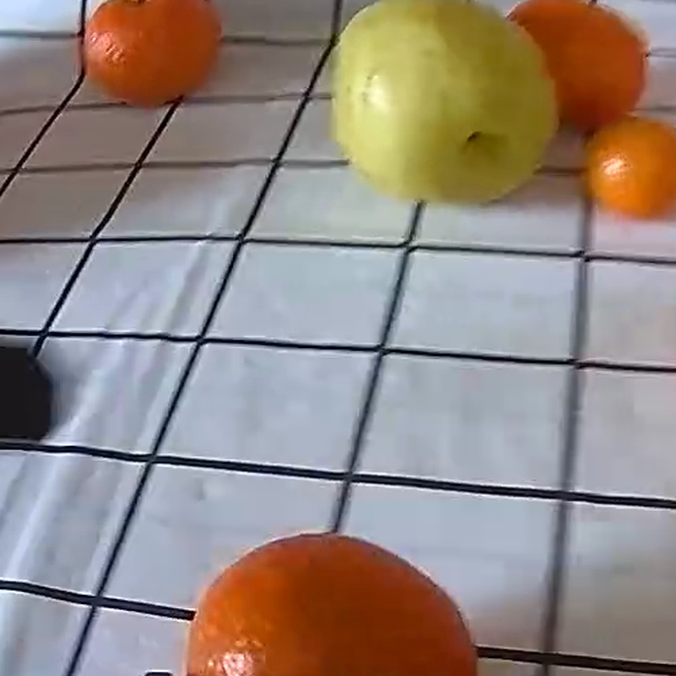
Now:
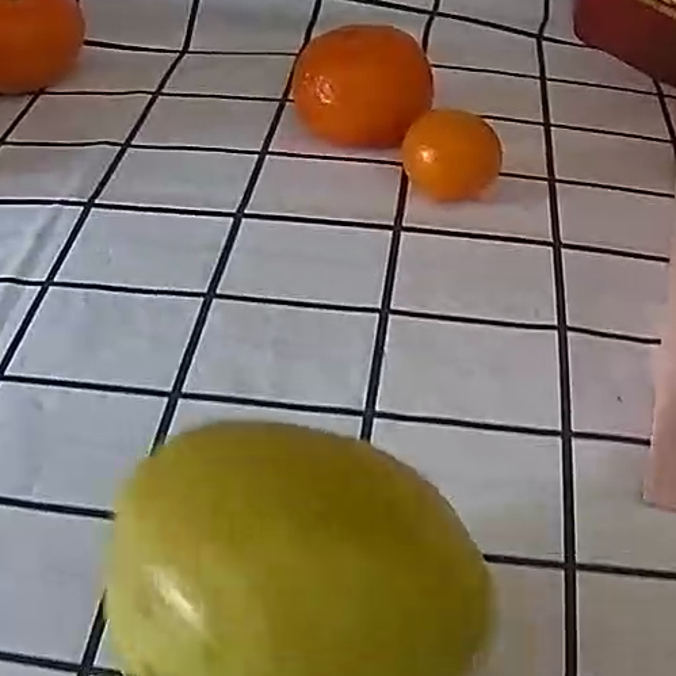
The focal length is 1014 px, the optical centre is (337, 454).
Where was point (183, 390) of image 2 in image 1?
[358, 471]
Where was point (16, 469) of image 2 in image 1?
[179, 572]
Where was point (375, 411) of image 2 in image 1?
[573, 491]
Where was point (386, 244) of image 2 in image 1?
[573, 277]
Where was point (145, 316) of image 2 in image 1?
[312, 378]
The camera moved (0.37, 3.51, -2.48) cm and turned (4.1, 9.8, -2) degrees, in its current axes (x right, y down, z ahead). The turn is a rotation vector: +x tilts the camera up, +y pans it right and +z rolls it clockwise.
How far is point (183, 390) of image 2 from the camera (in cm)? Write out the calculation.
Match in image 1: (358, 471)
Lens distortion: small
With the camera's turn undone = (358, 471) rotated by (-4.1, -9.8, 2) degrees = (181, 542)
Parallax in y = 542 - 390 = 152 px
Pixels from centre = 542 - 454 = 88 px
Depth = (focal length × move down - pixels from centre × move ahead) / parallax = (1014 × 3.51 - 88 × (-2.48)) / 152 = (3559.14 - (-218.24)) / 152 = 3777.38 / 152 = 24.9 cm
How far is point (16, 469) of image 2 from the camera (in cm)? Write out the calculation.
Match in image 1: (179, 572)
Lens distortion: too large to triangulate
Estimated depth ≈ 22.8 cm
